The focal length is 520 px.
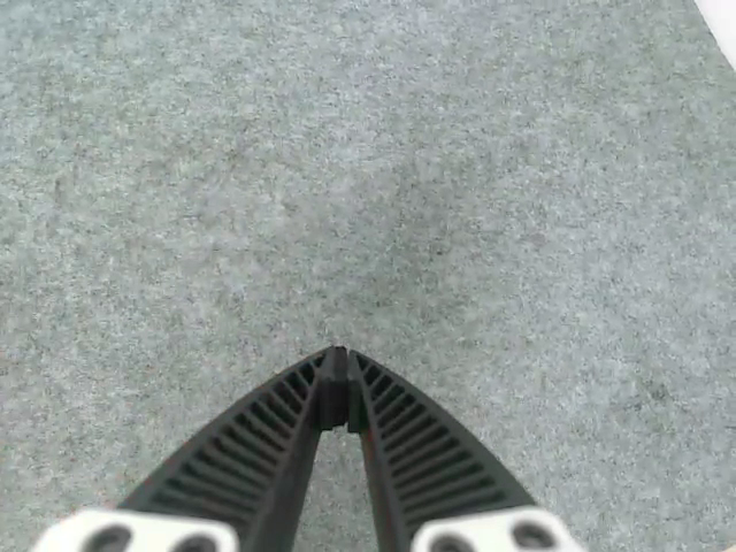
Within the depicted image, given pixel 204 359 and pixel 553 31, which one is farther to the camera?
pixel 553 31

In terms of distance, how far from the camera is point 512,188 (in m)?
0.36

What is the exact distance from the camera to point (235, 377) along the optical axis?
11.78 inches

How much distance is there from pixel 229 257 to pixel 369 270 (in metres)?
0.09

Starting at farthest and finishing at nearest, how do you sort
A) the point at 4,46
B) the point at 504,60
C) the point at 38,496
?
the point at 504,60, the point at 4,46, the point at 38,496

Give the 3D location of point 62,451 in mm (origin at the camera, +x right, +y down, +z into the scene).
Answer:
(-168, 93, 275)

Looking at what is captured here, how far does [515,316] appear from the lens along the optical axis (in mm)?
340

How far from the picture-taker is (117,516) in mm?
72

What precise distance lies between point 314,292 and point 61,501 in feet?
0.56

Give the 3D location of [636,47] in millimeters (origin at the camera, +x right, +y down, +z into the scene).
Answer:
(206, -183, 417)

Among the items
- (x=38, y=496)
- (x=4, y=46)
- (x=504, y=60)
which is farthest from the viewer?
(x=504, y=60)

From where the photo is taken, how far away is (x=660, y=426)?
0.34 m

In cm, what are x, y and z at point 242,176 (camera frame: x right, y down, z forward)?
(-8.8, -6.4, 33.2)

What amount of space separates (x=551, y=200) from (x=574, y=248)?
0.04 metres

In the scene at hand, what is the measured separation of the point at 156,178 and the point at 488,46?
25.6 cm

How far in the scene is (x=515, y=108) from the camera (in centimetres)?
38.2

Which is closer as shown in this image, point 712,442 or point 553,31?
point 712,442

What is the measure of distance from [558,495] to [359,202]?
21.9 cm

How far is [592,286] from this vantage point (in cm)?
35.5

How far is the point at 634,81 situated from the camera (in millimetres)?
408

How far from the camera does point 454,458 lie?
3.67 inches

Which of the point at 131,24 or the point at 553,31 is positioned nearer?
the point at 131,24

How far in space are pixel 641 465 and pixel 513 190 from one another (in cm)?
19.6
